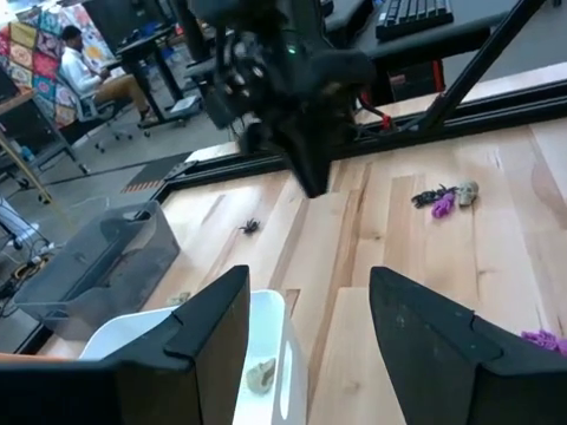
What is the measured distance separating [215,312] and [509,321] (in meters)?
0.310

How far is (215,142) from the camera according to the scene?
137.88 inches

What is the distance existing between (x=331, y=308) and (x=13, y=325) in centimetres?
256.4

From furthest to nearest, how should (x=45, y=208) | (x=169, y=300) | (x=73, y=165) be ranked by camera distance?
(x=73, y=165), (x=45, y=208), (x=169, y=300)

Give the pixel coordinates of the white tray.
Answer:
(273, 342)

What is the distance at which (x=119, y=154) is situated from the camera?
438.2 cm

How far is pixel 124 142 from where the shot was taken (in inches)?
184.35

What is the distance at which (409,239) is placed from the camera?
425mm

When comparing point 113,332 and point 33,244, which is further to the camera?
point 33,244

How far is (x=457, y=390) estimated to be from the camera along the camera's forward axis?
65mm

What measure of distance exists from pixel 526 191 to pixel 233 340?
0.435 m

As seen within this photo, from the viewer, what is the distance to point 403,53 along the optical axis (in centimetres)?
80.4

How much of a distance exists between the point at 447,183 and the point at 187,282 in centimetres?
35.7

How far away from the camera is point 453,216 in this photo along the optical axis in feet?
1.401

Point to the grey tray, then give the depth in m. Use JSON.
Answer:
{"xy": [96, 266], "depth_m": 0.599}

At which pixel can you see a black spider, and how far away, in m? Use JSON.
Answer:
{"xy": [249, 224], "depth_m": 0.568}

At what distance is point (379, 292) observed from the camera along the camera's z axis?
0.097 meters

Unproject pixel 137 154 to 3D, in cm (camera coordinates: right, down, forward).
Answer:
(-158.7, -63.5, 412.5)

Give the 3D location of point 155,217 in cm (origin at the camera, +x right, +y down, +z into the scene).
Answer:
(-18.3, 0.8, 54.2)

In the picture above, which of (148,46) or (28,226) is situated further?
(148,46)
